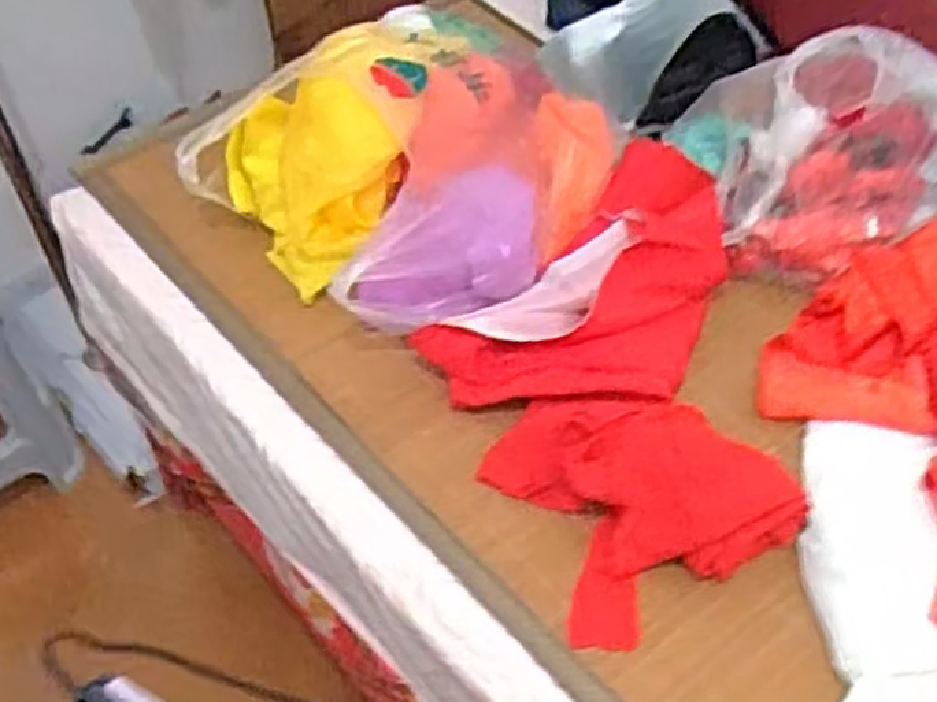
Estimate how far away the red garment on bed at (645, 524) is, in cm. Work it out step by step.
Edges: (565, 636), (796, 478)
True size ≈ 23.2 cm
Apparent size = √((796 − 565)² + (636 − 478)²) = 280 px
Focal length ≈ 1050 px
Distance from the camera = focal length × true size ÷ apparent size = 1050 × 23.2 ÷ 280 = 87.0 cm
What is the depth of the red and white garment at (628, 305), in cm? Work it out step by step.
Edges: (455, 407), (711, 181)
True size ≈ 31.8 cm
Apparent size = √((711 − 455)² + (407 − 181)²) = 341 px
Distance from the camera = focal length × true size ÷ apparent size = 1050 × 31.8 ÷ 341 = 97.9 cm
